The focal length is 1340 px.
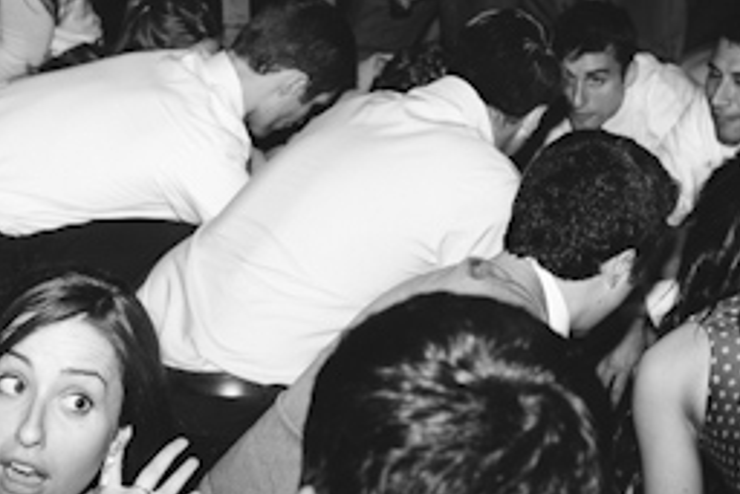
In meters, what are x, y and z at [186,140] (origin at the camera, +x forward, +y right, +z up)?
(2.97, -0.41, 0.24)

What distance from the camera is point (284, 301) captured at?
2.72 metres

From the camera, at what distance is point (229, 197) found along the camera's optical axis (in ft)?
9.86

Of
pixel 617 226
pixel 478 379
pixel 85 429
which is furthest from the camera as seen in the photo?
pixel 617 226

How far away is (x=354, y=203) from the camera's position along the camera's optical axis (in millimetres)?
2683

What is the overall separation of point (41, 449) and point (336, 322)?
0.96m

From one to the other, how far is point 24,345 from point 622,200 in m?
1.04

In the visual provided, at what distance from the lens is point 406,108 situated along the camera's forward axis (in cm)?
289

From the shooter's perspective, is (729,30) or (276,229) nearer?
(276,229)

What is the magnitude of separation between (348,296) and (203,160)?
512 millimetres

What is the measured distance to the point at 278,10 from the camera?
3011 millimetres

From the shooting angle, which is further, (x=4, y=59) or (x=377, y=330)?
(x=4, y=59)

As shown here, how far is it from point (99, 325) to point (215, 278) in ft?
2.61

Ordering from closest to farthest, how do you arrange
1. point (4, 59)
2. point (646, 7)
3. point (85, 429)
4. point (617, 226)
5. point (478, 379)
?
point (478, 379) → point (85, 429) → point (617, 226) → point (4, 59) → point (646, 7)

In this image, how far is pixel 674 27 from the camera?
6458 mm

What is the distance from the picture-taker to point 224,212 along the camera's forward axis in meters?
2.82

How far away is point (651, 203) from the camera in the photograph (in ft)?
7.81

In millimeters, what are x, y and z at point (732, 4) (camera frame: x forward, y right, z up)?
(7828, 2113, 1415)

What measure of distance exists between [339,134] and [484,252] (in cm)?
39

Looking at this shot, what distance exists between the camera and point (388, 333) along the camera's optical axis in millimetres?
1265

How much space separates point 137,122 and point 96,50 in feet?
3.68

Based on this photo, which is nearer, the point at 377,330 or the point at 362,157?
the point at 377,330

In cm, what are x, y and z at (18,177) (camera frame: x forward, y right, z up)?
(295, -78, 15)
